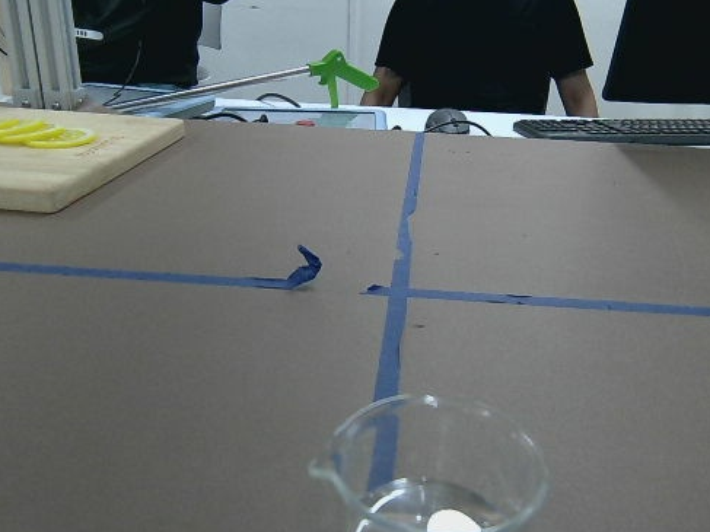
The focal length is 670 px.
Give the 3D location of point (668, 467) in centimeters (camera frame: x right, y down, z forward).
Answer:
(11.6, 7.4, 24.3)

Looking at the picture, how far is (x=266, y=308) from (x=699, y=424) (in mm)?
209

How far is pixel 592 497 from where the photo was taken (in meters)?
0.23

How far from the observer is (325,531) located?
214 millimetres

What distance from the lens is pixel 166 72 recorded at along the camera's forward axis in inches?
66.94

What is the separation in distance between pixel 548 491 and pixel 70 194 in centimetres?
38.8

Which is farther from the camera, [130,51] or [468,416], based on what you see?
[130,51]

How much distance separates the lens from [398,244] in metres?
0.44

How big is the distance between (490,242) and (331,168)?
0.20m

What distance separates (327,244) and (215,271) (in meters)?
0.08

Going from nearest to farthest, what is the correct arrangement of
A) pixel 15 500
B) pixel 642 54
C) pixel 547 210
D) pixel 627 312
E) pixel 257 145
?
pixel 15 500 → pixel 627 312 → pixel 547 210 → pixel 257 145 → pixel 642 54

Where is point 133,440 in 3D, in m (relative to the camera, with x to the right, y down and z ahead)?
(-0.081, 0.064, 0.254)

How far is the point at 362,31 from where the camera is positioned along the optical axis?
2.53m

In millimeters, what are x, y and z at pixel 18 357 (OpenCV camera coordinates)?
(-147, 40, 305)

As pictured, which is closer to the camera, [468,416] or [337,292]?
[468,416]

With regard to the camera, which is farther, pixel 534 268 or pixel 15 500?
pixel 534 268

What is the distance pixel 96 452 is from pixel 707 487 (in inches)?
8.61

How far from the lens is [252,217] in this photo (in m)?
0.47

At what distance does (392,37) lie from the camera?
1795 millimetres

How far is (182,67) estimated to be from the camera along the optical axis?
174.1 centimetres

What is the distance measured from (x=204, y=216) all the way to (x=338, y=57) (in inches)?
35.13

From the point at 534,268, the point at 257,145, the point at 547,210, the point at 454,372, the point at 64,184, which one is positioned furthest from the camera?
the point at 257,145

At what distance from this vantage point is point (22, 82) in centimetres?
72.8
